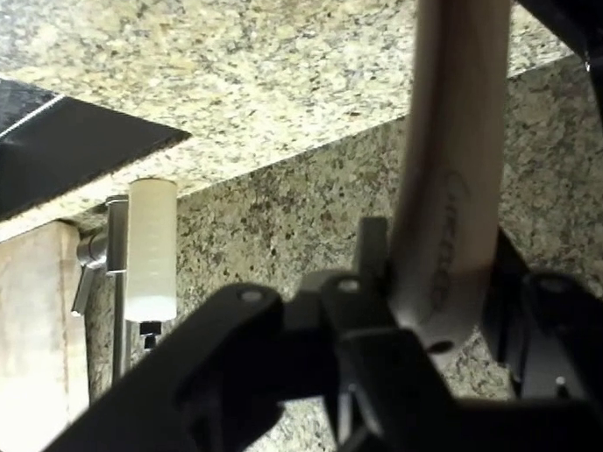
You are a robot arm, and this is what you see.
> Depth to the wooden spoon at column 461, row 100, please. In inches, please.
roughly 5.2 in
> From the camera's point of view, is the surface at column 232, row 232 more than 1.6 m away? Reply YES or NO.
NO
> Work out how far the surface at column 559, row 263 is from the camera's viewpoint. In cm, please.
roughly 53.9 cm
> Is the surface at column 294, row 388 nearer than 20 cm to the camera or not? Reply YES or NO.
YES
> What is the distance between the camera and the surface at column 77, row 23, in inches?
roughly 18.7 in
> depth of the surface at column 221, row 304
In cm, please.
roughly 11.9 cm
